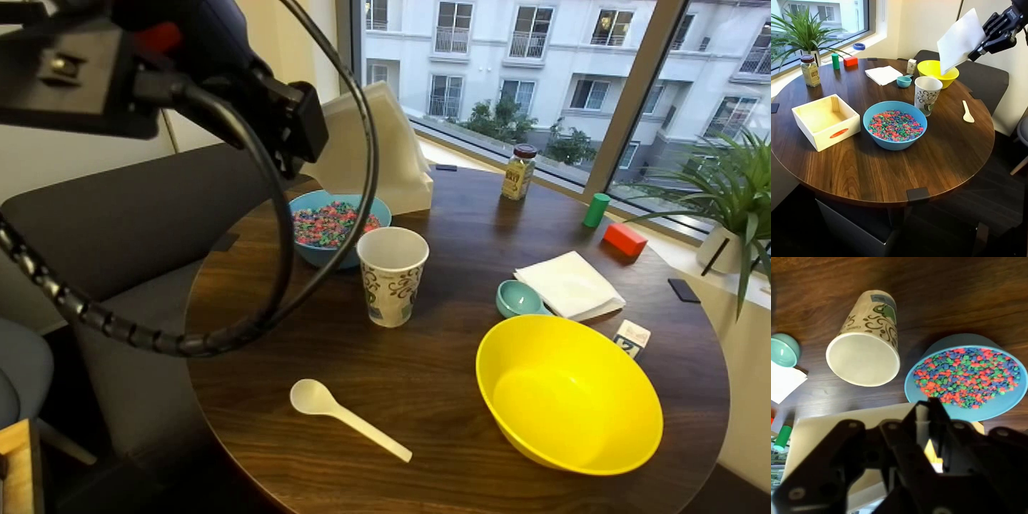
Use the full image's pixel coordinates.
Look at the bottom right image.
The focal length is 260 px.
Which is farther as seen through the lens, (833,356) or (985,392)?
(985,392)

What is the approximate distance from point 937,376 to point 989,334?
0.098m

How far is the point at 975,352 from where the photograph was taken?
37.3cm

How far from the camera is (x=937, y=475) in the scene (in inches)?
3.43

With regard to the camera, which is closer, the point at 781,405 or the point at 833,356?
the point at 833,356

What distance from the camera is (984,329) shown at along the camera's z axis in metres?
0.398

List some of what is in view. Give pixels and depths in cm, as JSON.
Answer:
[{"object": "cup", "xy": [874, 321], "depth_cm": 30.1}]

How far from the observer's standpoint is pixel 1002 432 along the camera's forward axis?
123 mm

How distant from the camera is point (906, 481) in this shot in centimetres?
8.4

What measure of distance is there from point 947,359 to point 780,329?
11.00 inches

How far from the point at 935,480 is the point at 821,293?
352mm

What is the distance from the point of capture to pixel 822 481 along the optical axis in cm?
8.7

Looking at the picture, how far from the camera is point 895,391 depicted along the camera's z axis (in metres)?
0.528

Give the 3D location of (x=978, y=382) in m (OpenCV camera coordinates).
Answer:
(0.127, -0.005, 0.437)

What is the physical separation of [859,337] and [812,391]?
0.313 metres

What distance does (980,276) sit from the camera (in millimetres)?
338

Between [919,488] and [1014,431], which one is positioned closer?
[919,488]

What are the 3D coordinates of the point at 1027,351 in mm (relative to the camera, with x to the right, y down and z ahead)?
(196, -52, 424)
